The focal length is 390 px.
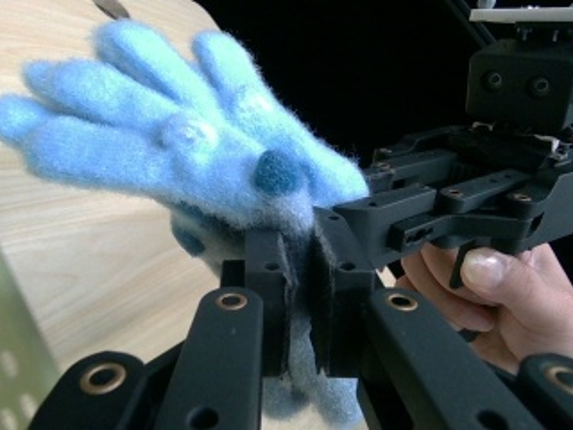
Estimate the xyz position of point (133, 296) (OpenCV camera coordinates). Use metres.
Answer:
(-0.101, 0.053, 0.248)

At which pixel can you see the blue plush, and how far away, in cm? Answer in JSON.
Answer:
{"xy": [174, 142], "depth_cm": 8.7}

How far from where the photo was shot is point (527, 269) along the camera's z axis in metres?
0.177

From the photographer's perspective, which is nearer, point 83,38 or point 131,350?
point 131,350

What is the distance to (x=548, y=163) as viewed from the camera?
0.529 ft

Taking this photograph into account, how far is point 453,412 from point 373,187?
120 millimetres

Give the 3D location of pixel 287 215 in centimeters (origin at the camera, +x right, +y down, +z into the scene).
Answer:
(0.0, 0.0, 9.5)

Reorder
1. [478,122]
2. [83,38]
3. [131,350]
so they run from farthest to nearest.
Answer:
[83,38] > [131,350] > [478,122]

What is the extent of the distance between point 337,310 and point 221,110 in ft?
0.190

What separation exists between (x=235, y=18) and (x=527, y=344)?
67.7 cm

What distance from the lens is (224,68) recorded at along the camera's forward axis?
0.104 meters

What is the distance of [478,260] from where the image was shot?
165 millimetres

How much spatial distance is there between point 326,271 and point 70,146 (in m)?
0.062

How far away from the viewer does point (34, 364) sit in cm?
11.5

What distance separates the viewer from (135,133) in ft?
0.294

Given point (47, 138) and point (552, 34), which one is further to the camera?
point (552, 34)

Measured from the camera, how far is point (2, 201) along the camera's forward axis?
215 millimetres

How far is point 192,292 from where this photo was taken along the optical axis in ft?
0.944
